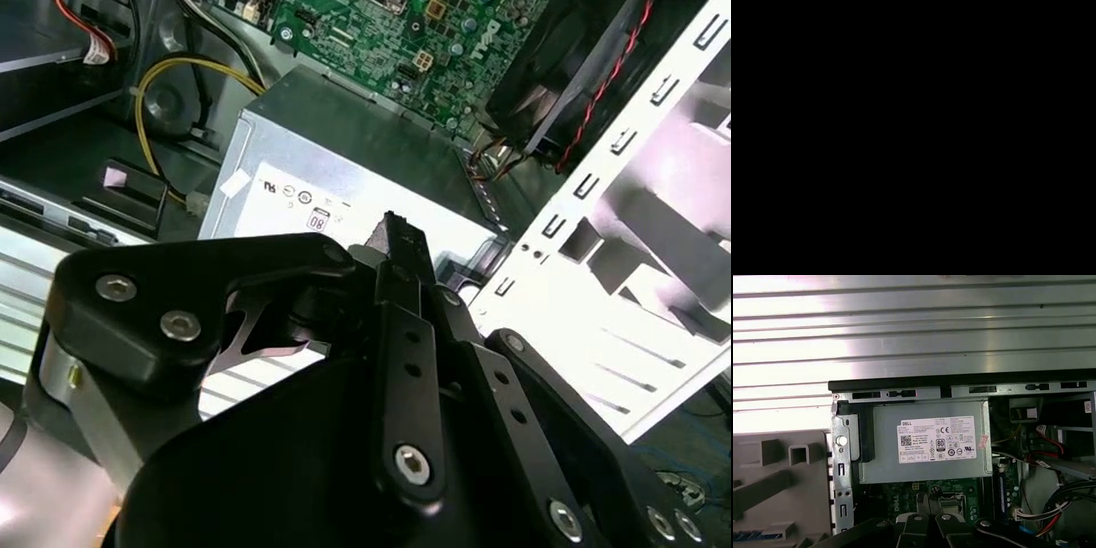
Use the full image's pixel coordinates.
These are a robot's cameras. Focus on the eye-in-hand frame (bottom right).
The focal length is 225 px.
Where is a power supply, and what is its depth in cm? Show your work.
Pixel: (926, 440)
Edge pixels: (874, 443), (982, 437)
Apparent span = sqrt((982 - 874)^2 + (443 - 437)^2) = 108 px
Real span ≈ 10.7 cm
Distance = focal length * real span / apparent span = 225 * 10.7 / 108 = 22.3 cm
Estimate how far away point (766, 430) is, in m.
0.376
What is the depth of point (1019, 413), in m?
0.231
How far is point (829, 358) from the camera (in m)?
0.382
